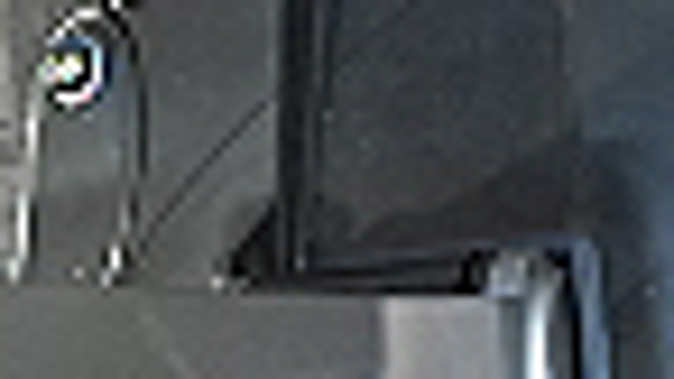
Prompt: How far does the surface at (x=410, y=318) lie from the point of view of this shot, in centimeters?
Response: roughly 26.4 cm

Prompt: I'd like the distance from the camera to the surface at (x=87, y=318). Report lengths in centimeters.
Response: roughly 15.3 cm

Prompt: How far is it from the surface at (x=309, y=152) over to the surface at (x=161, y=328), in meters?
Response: roughly 0.363 m

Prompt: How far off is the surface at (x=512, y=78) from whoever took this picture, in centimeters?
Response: roughly 47.1 cm

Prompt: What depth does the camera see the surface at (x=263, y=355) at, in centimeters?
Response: roughly 20.0 cm

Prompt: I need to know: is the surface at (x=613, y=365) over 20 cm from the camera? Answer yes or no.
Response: yes

